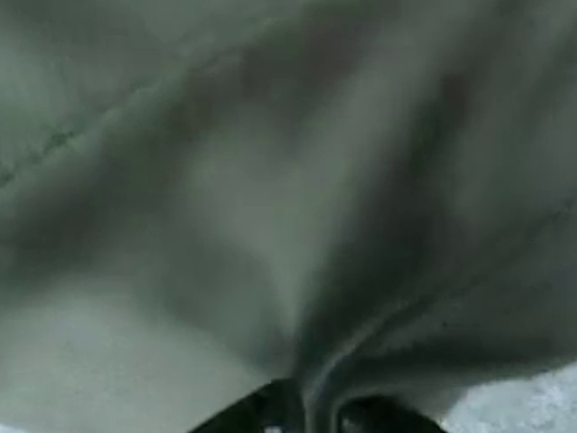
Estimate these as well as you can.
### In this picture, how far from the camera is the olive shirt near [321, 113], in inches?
Depth: 4.3 in.

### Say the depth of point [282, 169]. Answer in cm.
Around 11.4 cm.

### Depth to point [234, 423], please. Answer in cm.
About 11.8 cm from the camera.

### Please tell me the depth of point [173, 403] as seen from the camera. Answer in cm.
Roughly 13.6 cm from the viewpoint.

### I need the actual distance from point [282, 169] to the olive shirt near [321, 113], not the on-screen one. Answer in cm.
That's roughly 1.0 cm.

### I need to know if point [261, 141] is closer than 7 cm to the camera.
No

